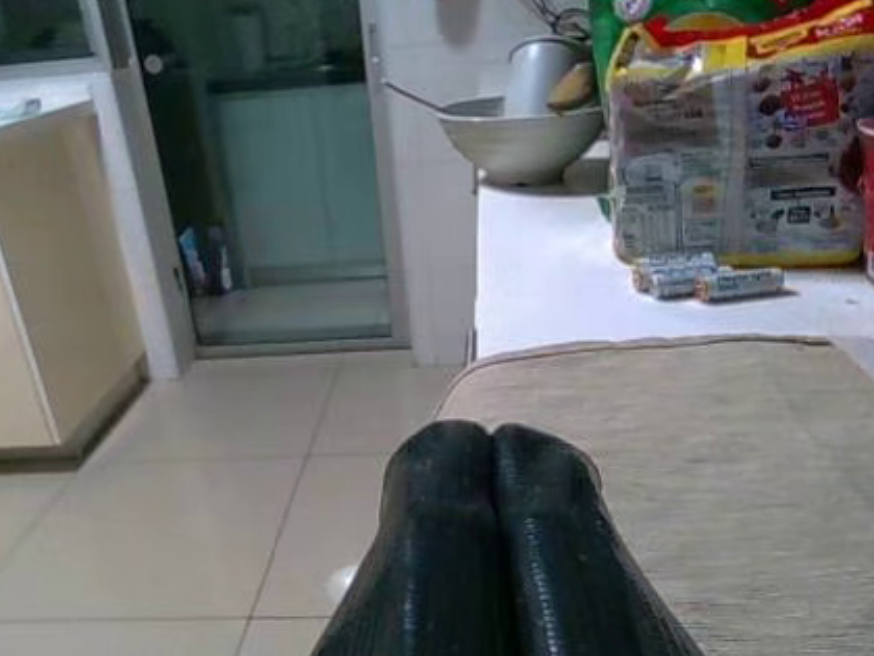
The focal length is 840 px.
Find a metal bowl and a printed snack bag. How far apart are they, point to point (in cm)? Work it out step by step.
Metal bowl: pixel (517, 150), depth ≈ 71.8 cm
Printed snack bag: pixel (733, 121), depth ≈ 47.5 cm
Gap across the image ≈ 11.0 cm
Depth gap = 71.8 − 47.5 = 24.3 cm
Distance = √(gap across the image² + depth gap²) = √(11.0² + 24.3²) = 26.7 cm
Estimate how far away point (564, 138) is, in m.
0.695
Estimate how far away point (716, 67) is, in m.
0.472
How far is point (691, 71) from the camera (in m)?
0.476
